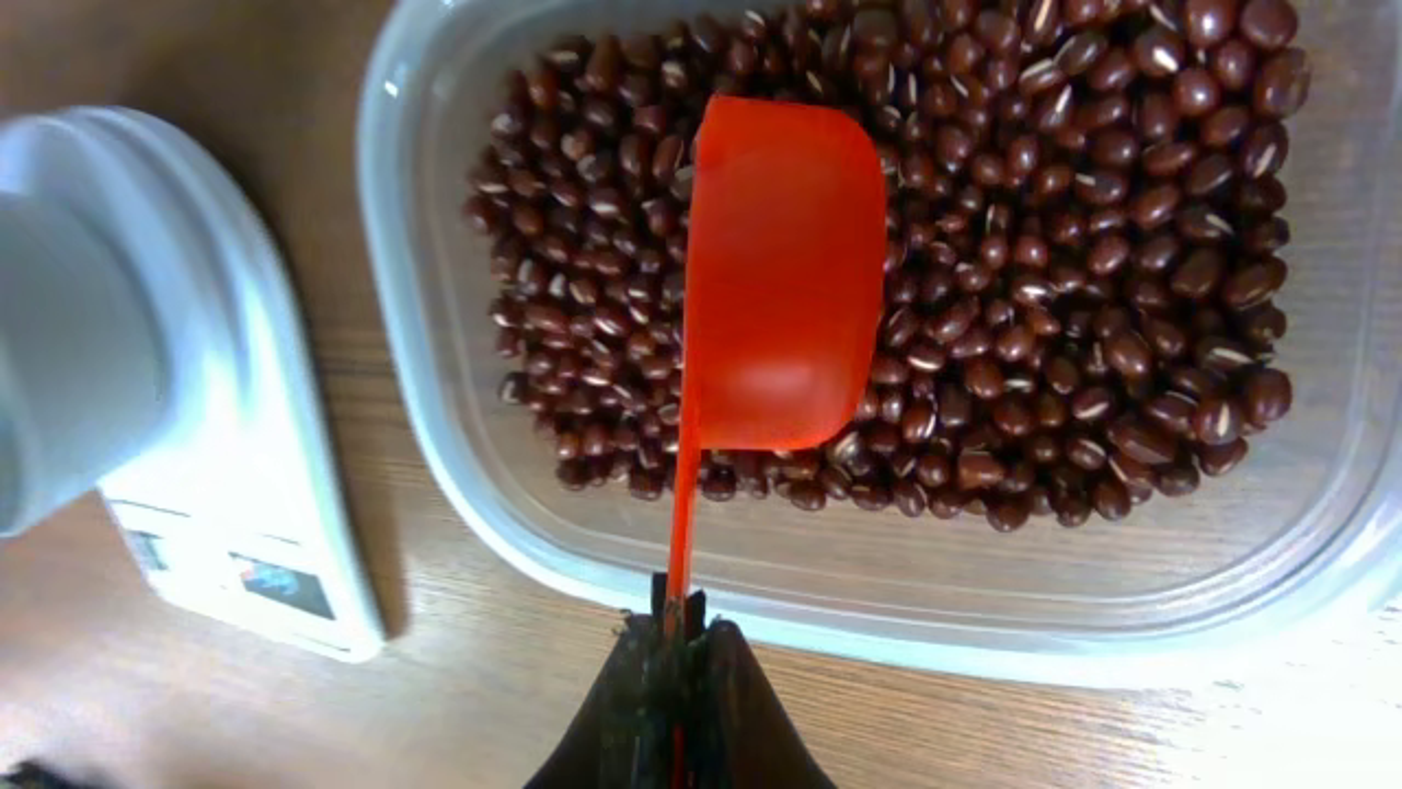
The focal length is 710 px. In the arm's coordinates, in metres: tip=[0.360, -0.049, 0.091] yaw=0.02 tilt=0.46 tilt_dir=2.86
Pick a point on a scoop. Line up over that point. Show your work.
Scoop: at (785, 248)
Where the gripper would land: (809, 501)
Offset right in the picture: about 0.003 m
Offset up in the picture: about 0.052 m
Picture right, in the arm's axes = (cos(yaw), sin(yaw)) = (cos(0.02), sin(0.02)) = (1.000, 0.020)
Picture up, in the arm's axes = (-sin(yaw), cos(yaw)) = (-0.020, 1.000)
Move = offset right * picture right + offset up * picture up = 0.003 * (1.000, 0.020) + 0.052 * (-0.020, 1.000) = (0.002, 0.052) m
New position = tip + move = (0.360, -0.049) + (0.002, 0.052) = (0.362, 0.003) m
Distance to move = sqrt(0.002^2 + 0.052^2) = 0.052 m
Lined up to begin with (within 0.02 m)? 0.052 >= 0.02, so no
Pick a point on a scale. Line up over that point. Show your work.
Scale: at (222, 489)
Where the gripper would land: (809, 501)
Offset right in the picture: about -0.249 m
Offset up in the picture: about -0.059 m
Picture right, in the arm's axes = (cos(yaw), sin(yaw)) = (cos(0.02), sin(0.02)) = (1.000, 0.020)
Picture up, in the arm's axes = (-sin(yaw), cos(yaw)) = (-0.020, 1.000)
Move = offset right * picture right + offset up * picture up = -0.249 * (1.000, 0.020) + (-0.059) * (-0.020, 1.000) = (-0.248, -0.064) m
New position = tip + move = (0.360, -0.049) + (-0.248, -0.064) = (0.112, -0.113) m
Distance to move = sqrt((-0.248)^2 + (-0.064)^2) = 0.256 m
Lined up to begin with (within 0.02 m)? 0.256 >= 0.02, so no
